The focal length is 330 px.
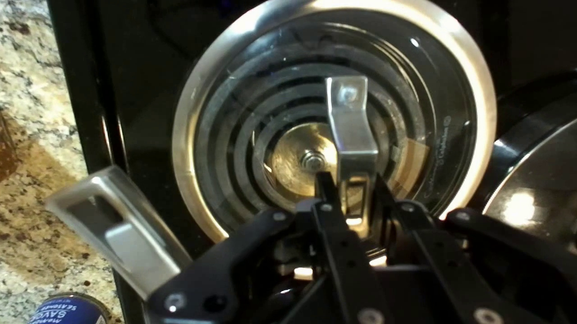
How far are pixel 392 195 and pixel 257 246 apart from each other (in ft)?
0.22

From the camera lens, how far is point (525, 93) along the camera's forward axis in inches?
9.31

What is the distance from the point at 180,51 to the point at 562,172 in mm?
252

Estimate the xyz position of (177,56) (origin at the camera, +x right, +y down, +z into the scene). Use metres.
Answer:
(-0.068, -0.064, 0.199)

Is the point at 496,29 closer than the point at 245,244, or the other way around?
the point at 245,244

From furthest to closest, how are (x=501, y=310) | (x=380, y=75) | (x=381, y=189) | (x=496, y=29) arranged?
(x=496, y=29), (x=380, y=75), (x=381, y=189), (x=501, y=310)

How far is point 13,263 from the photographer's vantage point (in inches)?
11.94

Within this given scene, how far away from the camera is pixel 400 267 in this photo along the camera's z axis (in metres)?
0.10

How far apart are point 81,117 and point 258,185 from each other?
0.369 feet

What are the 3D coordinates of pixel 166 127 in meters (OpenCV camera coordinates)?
(-0.080, -0.023, 0.215)

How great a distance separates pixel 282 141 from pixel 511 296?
133mm

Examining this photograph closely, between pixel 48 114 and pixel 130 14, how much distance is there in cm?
12.2

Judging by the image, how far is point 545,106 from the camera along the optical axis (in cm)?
21.6

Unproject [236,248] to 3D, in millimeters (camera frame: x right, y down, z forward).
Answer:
(-16, 26, 102)

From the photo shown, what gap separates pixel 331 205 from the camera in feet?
0.43

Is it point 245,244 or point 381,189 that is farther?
point 381,189

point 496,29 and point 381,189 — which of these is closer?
point 381,189

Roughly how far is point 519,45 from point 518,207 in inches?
4.40

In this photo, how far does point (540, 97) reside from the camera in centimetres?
22.6

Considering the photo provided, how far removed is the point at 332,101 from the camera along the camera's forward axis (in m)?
0.16

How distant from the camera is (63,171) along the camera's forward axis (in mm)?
270

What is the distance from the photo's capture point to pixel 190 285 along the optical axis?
0.09 meters

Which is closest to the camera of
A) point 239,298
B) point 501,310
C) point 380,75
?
point 501,310
